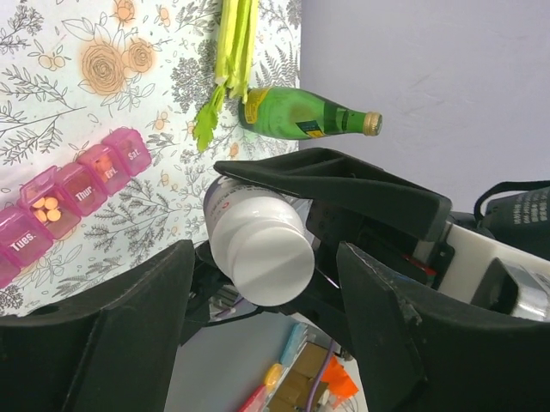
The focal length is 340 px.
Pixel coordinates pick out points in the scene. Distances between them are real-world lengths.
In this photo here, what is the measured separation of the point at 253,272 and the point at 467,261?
10.4 centimetres

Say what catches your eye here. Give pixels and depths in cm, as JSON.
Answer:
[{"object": "green bottle", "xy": [301, 116], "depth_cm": 41.9}]

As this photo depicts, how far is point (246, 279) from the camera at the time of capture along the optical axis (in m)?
0.151

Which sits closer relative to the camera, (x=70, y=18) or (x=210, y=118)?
(x=70, y=18)

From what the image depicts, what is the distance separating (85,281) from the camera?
325mm

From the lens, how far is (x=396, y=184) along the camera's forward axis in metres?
0.163

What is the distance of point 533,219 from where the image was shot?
0.625ft

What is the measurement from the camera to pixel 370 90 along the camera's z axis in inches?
22.56

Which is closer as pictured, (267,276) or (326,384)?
(267,276)

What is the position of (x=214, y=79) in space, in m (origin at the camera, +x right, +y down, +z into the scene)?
(-0.065, -0.158, 0.408)

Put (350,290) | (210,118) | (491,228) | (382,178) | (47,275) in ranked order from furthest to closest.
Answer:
(210,118) → (47,275) → (491,228) → (382,178) → (350,290)

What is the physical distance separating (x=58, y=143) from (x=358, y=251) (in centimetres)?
26.2

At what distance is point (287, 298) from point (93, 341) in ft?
0.344

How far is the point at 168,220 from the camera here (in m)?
0.401

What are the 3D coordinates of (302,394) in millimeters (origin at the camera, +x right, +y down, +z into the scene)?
(211, 1129, 2036)

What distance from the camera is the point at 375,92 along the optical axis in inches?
22.48

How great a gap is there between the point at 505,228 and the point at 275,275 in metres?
0.149

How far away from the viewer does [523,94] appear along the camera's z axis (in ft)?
1.537
